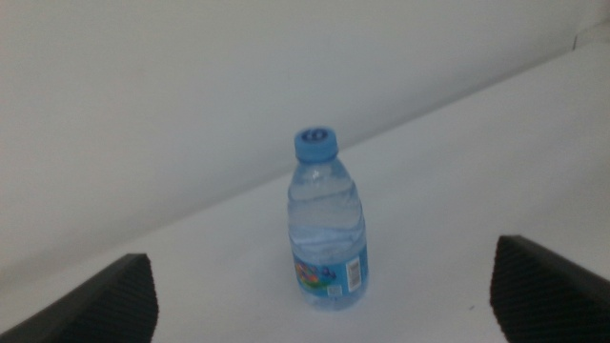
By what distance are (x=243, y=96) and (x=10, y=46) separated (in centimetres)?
25.0

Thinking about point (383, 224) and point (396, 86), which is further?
point (396, 86)

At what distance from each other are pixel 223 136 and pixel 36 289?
0.273 metres

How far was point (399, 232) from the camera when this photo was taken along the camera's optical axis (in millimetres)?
468

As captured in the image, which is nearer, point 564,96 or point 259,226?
point 259,226

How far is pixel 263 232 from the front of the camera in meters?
0.503

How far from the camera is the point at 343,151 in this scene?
2.055ft

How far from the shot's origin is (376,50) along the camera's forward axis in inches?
24.83

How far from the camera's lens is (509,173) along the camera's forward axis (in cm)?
52.0

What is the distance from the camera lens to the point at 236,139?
584 millimetres

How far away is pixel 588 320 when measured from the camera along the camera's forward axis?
0.081 meters

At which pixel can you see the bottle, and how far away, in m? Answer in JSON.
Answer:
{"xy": [327, 224], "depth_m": 0.332}

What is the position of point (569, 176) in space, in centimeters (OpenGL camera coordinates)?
(29.8, -0.3, -49.7)

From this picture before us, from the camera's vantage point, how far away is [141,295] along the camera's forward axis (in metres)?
0.111

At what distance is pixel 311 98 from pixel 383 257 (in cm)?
26.9

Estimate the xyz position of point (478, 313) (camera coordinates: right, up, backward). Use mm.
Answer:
(144, -120, -370)

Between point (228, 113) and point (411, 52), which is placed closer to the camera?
point (228, 113)

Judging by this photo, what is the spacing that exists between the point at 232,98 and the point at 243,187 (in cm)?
13.5
